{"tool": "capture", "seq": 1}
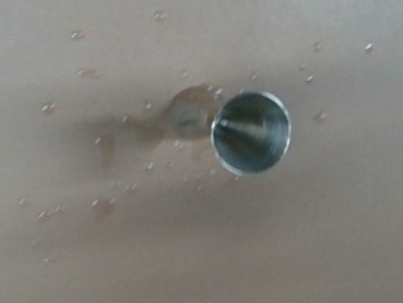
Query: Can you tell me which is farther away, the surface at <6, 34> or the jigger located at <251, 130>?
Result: the surface at <6, 34>
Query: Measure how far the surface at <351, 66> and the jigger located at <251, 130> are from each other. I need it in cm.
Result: 17 centimetres
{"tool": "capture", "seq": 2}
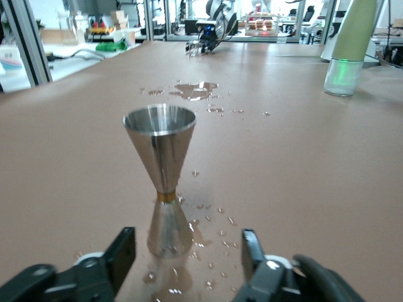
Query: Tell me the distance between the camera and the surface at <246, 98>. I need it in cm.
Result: 58 centimetres
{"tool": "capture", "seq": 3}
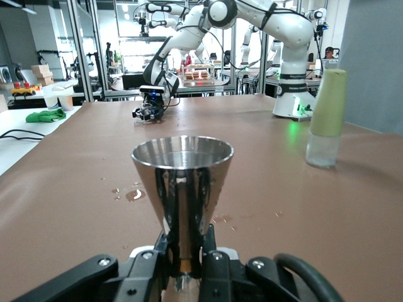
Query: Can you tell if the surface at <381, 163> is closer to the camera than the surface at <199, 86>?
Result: yes
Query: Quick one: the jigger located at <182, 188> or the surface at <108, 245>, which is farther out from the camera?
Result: the surface at <108, 245>
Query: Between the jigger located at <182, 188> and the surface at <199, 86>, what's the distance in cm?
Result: 224 centimetres
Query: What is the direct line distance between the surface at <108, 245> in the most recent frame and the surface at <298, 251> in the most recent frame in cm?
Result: 29 centimetres
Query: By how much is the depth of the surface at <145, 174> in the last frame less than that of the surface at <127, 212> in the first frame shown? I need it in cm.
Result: 33 centimetres
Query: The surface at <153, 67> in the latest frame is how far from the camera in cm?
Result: 119 centimetres
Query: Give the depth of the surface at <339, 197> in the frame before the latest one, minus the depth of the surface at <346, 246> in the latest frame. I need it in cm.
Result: -9 centimetres
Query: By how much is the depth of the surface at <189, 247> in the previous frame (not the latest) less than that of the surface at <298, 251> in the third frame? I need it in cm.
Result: 14 centimetres
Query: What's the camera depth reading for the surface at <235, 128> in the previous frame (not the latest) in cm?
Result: 43 centimetres
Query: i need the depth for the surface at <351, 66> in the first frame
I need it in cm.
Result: 47 centimetres
